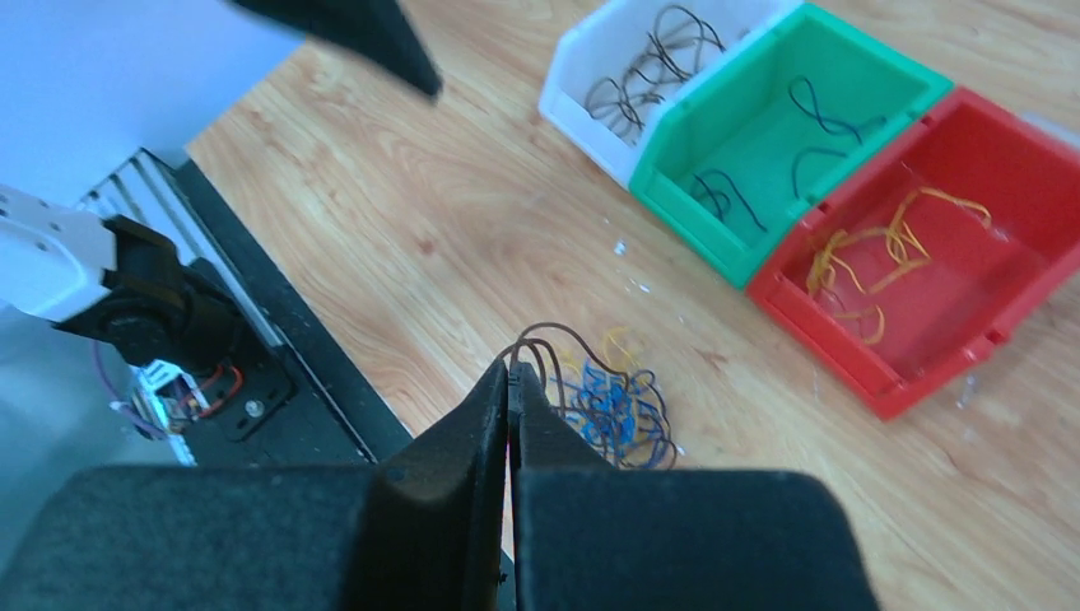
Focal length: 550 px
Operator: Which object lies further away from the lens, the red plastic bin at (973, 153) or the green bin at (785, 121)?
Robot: the green bin
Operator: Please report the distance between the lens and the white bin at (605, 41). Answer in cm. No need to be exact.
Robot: approximately 46 centimeters
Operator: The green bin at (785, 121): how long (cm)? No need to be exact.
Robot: approximately 18 centimeters
